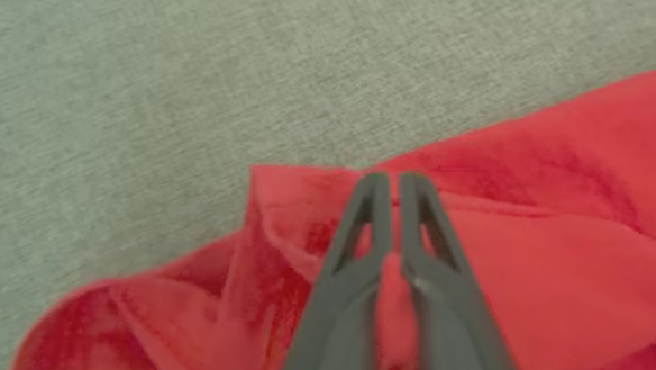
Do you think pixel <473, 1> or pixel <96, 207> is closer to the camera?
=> Pixel <96, 207>
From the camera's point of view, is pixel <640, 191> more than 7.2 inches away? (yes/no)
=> No
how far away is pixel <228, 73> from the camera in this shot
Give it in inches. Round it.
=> 6 inches
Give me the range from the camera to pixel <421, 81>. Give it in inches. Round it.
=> 6 inches
